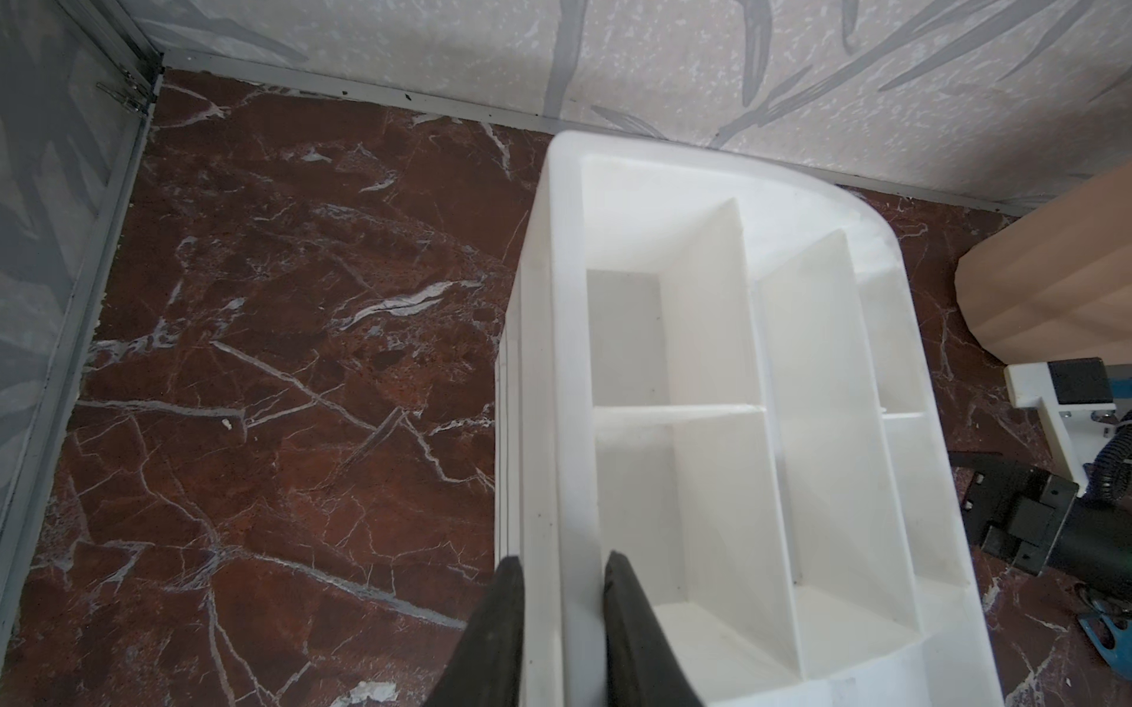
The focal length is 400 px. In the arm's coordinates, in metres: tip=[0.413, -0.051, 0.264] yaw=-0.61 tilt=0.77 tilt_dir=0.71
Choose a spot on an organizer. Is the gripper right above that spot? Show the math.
Organizer: at (570, 245)
Where the gripper would land: (564, 575)
Offset right in the image: about -0.002 m
Offset up in the image: about 0.073 m
Image right, in the arm's axes = (cos(yaw), sin(yaw)) = (cos(-0.61), sin(-0.61)) = (0.820, -0.573)
Image up, in the arm's axes = (-sin(yaw), cos(yaw)) = (0.573, 0.820)
Move = offset right * image right + offset up * image up = -0.002 * (0.820, -0.573) + 0.073 * (0.573, 0.820) = (0.040, 0.061) m
Goal = tip + move = (0.413, -0.051) + (0.040, 0.061) = (0.453, 0.010) m
Length of the move = sqrt(0.040^2 + 0.061^2) = 0.073 m
Lined up (within 0.02 m)? 0.073 >= 0.02, so no
